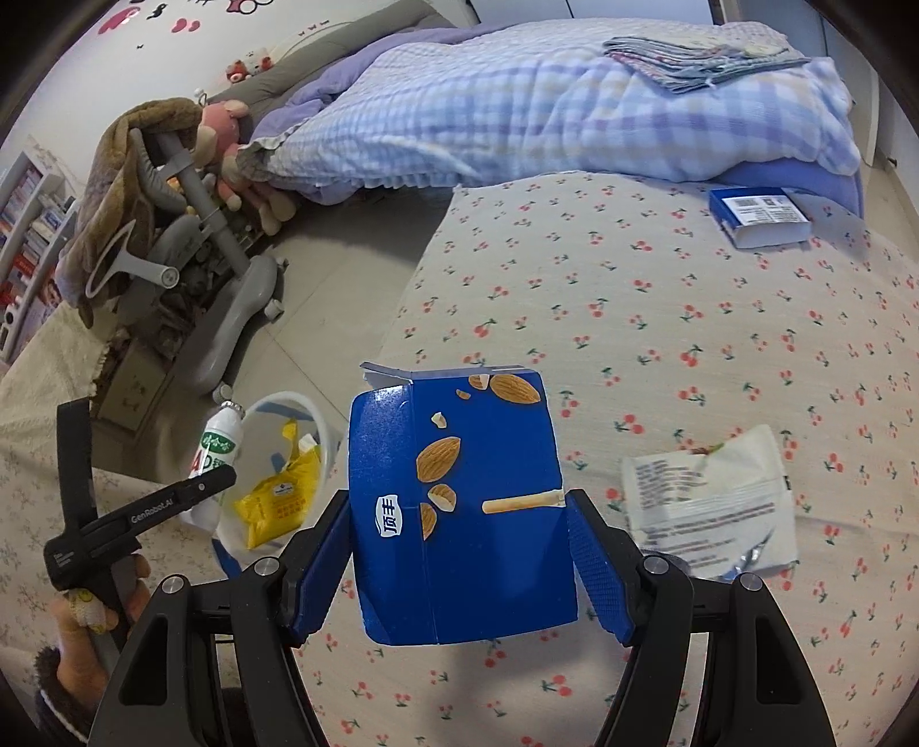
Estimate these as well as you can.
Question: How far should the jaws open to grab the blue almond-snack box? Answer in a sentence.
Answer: It measures about 68 mm.

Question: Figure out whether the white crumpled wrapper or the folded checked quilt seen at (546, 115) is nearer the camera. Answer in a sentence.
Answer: It looks like the white crumpled wrapper is nearer.

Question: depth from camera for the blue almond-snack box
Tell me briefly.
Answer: Roughly 105 mm from the viewpoint.

